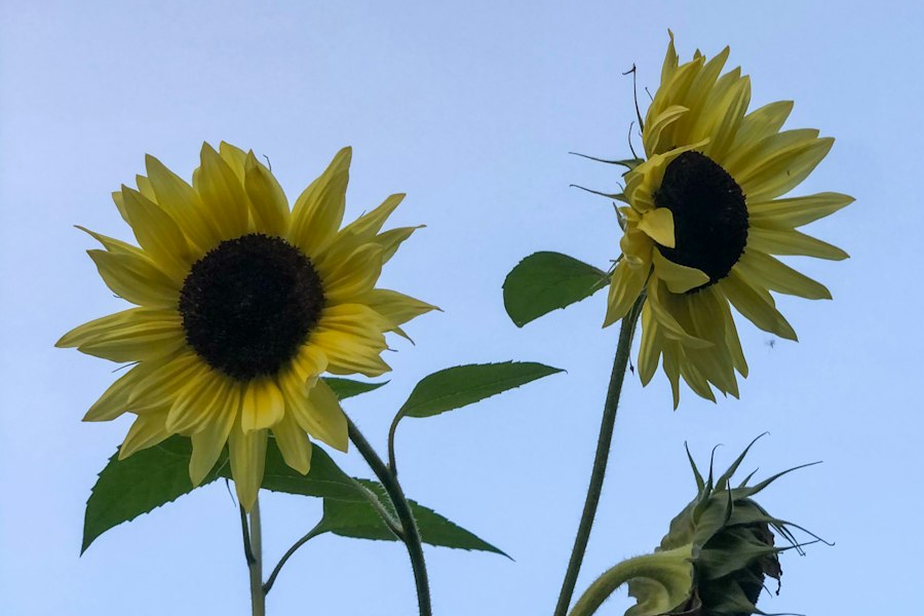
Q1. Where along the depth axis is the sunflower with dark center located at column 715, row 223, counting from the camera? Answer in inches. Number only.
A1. 38.5

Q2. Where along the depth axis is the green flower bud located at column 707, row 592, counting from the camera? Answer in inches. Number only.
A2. 36.4

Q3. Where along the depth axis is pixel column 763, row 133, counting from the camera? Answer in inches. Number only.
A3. 40.1

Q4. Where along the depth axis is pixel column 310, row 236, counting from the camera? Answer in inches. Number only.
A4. 35.2

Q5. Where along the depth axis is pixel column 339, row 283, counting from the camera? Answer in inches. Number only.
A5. 34.9

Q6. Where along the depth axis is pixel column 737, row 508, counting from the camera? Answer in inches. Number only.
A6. 37.5

